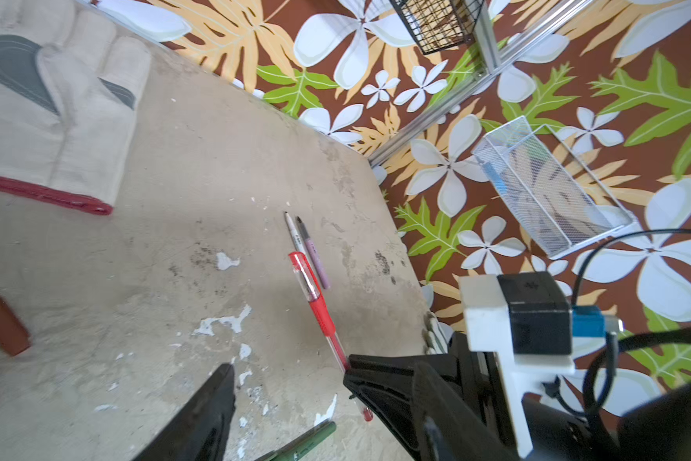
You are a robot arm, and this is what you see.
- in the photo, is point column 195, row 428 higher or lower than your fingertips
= lower
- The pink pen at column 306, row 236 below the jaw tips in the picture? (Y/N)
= N
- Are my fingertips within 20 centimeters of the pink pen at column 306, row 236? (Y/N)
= N
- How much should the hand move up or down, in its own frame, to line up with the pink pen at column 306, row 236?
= 11.8 centimeters down
